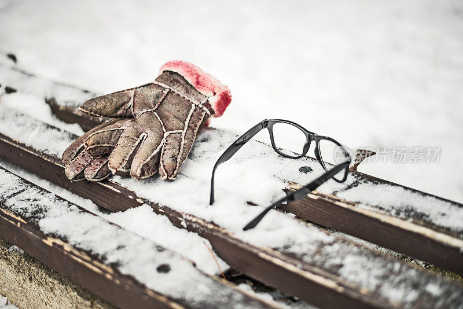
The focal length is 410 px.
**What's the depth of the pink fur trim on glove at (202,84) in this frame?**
About 48.9 centimetres.

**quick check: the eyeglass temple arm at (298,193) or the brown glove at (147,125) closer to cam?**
The eyeglass temple arm.

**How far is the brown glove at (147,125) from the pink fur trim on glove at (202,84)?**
About 8.8 centimetres.

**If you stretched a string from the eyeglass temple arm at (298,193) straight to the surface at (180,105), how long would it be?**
About 18.3 centimetres.

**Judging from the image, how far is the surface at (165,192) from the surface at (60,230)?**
About 10.2 centimetres.

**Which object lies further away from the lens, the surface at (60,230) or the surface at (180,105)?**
The surface at (180,105).

